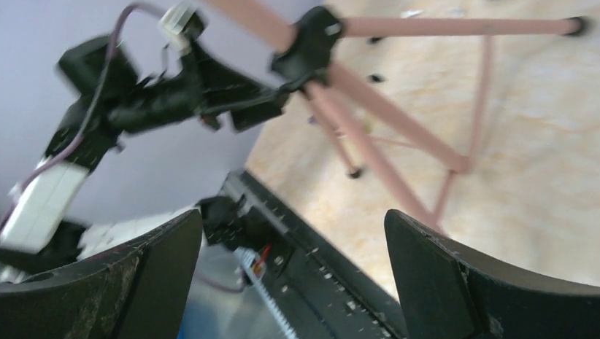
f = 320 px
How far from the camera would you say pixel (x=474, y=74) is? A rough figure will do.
That's 412 mm.

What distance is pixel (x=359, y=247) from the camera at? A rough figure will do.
Somewhere near 465 mm.

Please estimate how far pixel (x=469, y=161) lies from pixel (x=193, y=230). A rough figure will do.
roughly 350 mm

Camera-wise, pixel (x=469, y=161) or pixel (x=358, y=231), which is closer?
Pixel (x=469, y=161) is in front.

